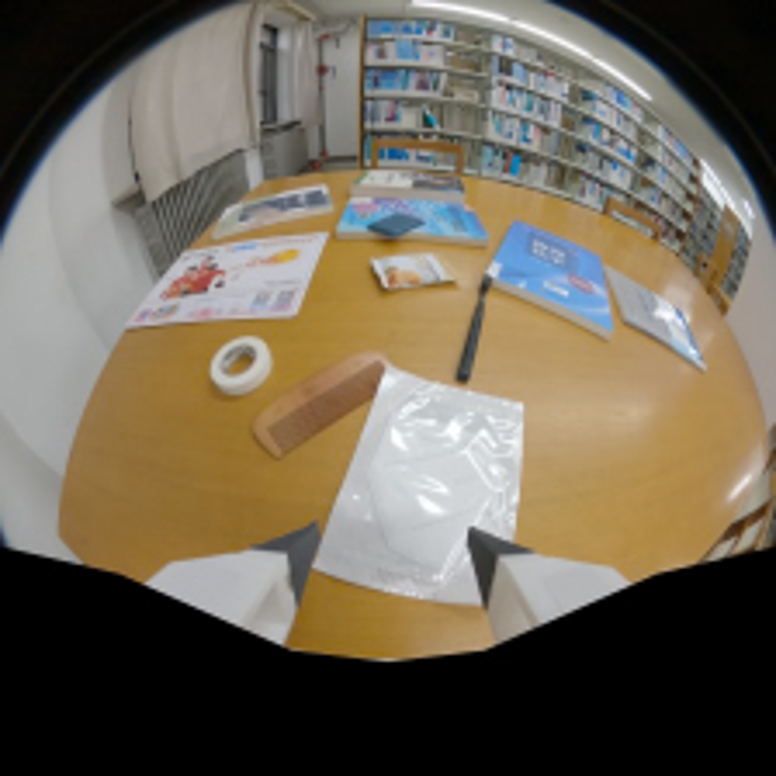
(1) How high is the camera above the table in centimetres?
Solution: 22.3 cm
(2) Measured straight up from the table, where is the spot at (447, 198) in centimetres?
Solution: 1.9 cm
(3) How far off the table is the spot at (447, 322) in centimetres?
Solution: 0.0 cm
